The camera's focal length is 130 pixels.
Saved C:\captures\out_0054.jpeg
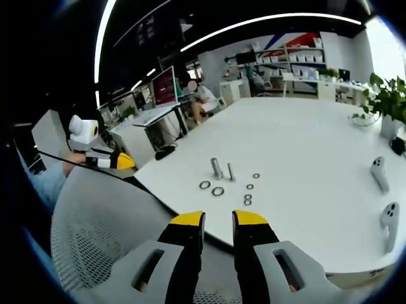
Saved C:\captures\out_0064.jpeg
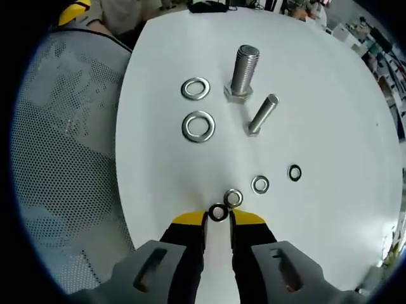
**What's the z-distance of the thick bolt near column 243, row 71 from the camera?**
10.1 centimeters

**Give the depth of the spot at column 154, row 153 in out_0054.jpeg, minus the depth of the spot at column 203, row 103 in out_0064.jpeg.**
218.5 centimeters

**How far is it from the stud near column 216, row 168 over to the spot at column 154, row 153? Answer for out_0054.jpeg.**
224.2 centimeters

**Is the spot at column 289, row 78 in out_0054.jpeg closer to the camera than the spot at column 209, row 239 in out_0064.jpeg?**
no

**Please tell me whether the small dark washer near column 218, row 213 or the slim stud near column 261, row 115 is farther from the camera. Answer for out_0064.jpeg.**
the small dark washer

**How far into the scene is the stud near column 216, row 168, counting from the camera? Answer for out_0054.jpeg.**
38.4 centimeters

